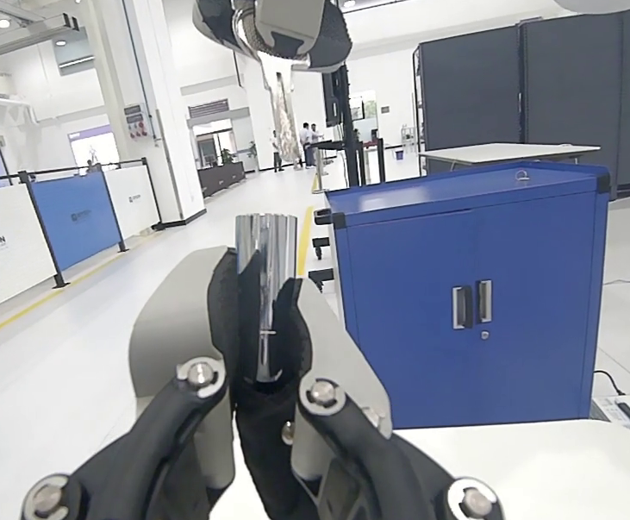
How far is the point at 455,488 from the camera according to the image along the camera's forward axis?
0.077 m

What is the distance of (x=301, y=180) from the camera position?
712.2cm

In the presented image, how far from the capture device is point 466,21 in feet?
20.385

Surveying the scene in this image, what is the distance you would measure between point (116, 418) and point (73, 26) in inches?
218.36

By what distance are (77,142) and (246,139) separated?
2.860 metres

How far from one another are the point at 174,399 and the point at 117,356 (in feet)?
8.087

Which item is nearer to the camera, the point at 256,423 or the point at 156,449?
the point at 156,449

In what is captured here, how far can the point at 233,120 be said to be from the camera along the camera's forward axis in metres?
7.451

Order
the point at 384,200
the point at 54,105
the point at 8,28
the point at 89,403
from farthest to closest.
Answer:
the point at 54,105, the point at 8,28, the point at 89,403, the point at 384,200

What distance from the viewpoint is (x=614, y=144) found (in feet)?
12.037

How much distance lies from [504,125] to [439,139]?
51.9cm

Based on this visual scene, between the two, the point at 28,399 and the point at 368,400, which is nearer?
the point at 368,400

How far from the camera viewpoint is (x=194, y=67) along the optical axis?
7092 millimetres

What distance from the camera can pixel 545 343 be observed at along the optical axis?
1.080 m

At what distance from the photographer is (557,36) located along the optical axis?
3.455 m

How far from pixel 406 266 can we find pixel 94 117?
21.201ft

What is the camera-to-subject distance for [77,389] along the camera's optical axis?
1.911m

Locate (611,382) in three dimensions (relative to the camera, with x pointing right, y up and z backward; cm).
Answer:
(105.7, -43.6, -152.3)

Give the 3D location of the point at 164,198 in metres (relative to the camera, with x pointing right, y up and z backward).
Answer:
(-2.162, 0.885, -5.785)

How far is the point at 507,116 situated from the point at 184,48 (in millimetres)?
5562

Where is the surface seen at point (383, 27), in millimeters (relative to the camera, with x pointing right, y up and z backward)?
(1008, 3429, -6380)

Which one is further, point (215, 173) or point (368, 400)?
point (215, 173)

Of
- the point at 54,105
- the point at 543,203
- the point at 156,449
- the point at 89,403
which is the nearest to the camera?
the point at 156,449
